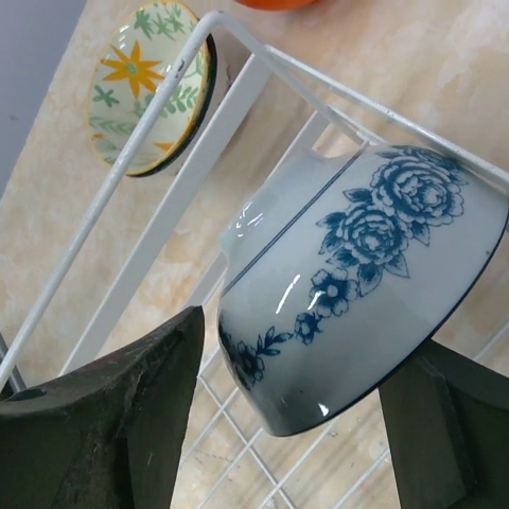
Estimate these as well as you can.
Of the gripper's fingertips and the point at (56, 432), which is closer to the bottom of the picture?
the point at (56, 432)
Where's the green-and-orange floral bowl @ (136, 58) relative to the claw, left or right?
left
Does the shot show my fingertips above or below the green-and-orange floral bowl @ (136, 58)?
below
